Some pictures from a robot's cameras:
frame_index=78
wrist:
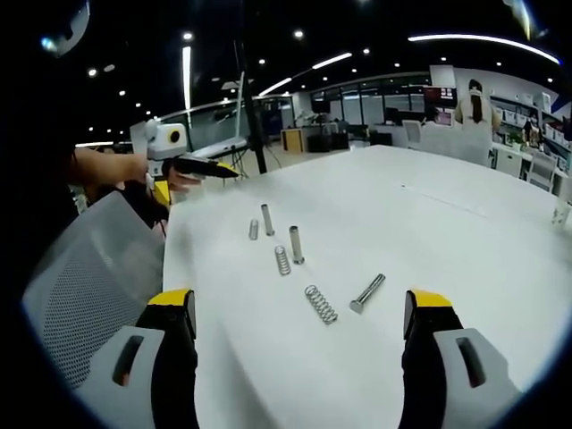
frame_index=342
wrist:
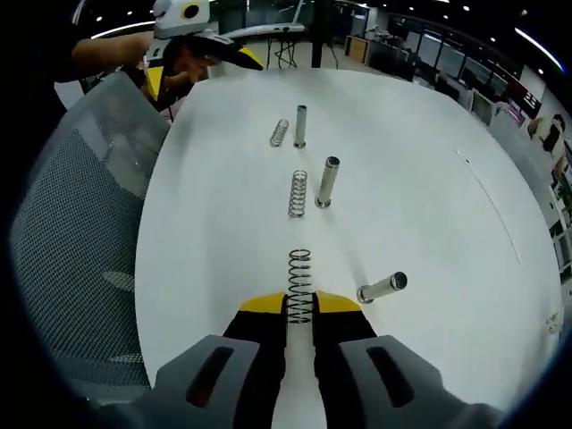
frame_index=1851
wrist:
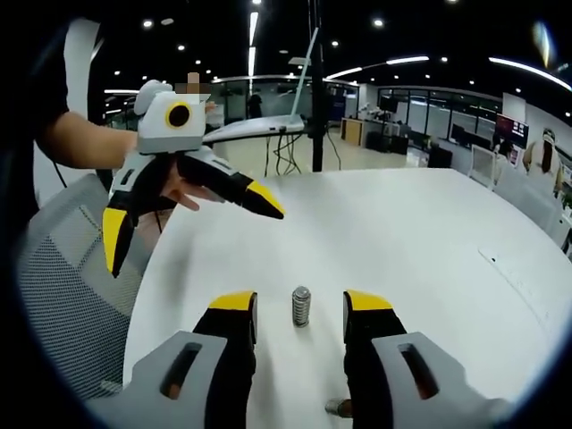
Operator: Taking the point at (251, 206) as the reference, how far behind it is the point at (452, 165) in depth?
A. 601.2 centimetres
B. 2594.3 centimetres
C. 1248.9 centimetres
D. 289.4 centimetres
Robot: D
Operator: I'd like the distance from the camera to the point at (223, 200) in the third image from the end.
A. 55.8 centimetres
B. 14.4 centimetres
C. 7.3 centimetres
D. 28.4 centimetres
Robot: A
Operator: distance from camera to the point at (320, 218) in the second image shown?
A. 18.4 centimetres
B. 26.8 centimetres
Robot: A
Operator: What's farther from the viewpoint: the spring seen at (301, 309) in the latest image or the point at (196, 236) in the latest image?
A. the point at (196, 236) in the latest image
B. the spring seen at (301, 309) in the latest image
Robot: A
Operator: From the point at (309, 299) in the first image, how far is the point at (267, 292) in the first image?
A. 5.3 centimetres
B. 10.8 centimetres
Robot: A
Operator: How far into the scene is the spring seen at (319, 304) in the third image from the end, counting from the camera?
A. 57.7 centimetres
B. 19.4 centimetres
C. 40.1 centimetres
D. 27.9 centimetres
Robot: B
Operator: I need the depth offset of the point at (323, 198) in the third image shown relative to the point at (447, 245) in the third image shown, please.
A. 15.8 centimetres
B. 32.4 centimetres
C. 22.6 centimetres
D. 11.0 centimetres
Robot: A
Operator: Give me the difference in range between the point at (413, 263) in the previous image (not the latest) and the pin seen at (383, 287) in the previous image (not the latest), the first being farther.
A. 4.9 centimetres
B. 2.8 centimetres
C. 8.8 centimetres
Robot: A
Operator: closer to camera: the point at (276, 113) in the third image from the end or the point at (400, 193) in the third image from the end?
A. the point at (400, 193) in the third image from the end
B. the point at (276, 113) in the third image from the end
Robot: A
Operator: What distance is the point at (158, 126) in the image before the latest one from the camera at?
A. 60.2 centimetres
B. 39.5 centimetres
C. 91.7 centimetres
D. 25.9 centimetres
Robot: D
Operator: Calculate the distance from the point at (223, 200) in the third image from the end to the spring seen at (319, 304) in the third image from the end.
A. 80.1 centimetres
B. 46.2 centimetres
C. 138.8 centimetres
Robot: B
